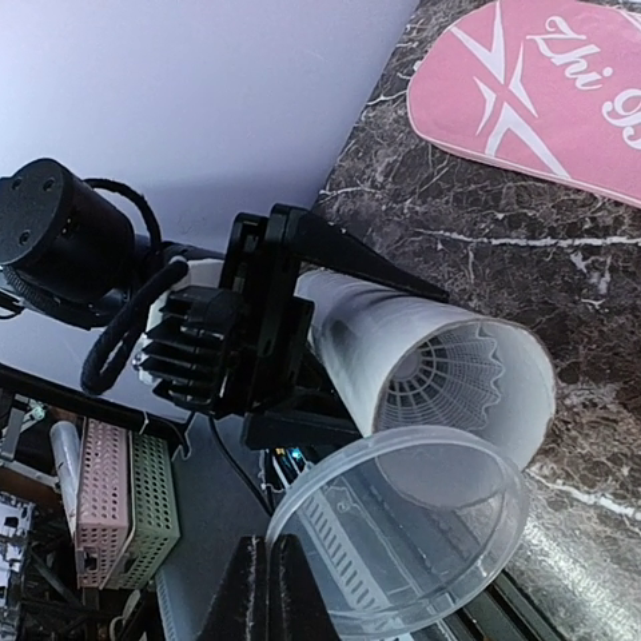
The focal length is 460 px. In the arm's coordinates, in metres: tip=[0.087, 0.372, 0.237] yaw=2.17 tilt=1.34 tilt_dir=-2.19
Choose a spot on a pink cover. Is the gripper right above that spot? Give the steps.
Pink cover: at (569, 92)
Where the gripper would land: (368, 563)
Gap right in the picture: about 0.148 m
Gap up in the picture: about 0.329 m
Picture right, in the arm's axes = (cos(yaw), sin(yaw)) = (cos(2.17), sin(2.17)) = (-0.564, 0.826)
Picture up, in the arm's axes = (-sin(yaw), cos(yaw)) = (-0.826, -0.564)
Move = gap right * picture right + gap up * picture up = 0.148 * (-0.564, 0.826) + 0.329 * (-0.826, -0.564) = (-0.355, -0.063) m
Target = tip + move = (0.087, 0.372) + (-0.355, -0.063) = (-0.268, 0.309) m
Length of the move = sqrt((-0.355)^2 + (-0.063)^2) = 0.361 m
Lined up (within 0.02 m)? 0.361 >= 0.02, so no
